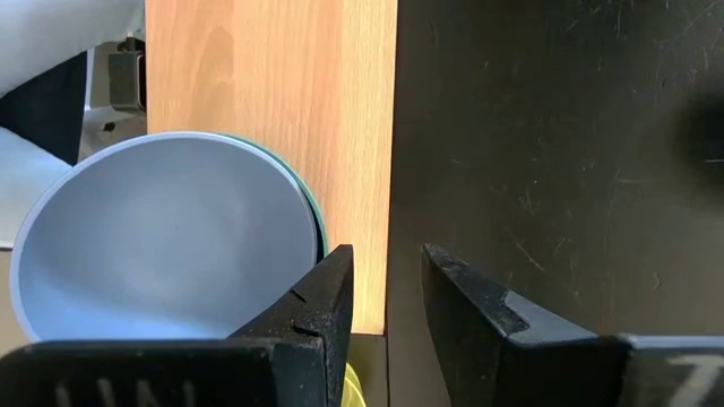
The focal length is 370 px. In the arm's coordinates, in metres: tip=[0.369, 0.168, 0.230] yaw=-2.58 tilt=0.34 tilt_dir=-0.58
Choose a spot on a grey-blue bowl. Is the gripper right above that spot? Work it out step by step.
Grey-blue bowl: at (166, 241)
Going straight down, the gripper lands at: (410, 210)
Offset right in the image ≈ -0.130 m
Offset up in the image ≈ -0.008 m
Image right, in the arm's axes = (cos(yaw), sin(yaw)) = (cos(-2.58), sin(-2.58)) = (-0.846, -0.533)
Image up, in the arm's axes = (-sin(yaw), cos(yaw)) = (0.533, -0.846)
Move = offset right · image right + offset up · image up = -0.130 · (-0.846, -0.533) + (-0.008) · (0.533, -0.846) = (0.106, 0.076) m
Goal = tip + move = (0.369, 0.168) + (0.106, 0.076) = (0.475, 0.244) m
Length of the move = √(0.106² + 0.076²) = 0.130 m
Lined up (within 0.02 m)? 0.130 ≥ 0.02, so no
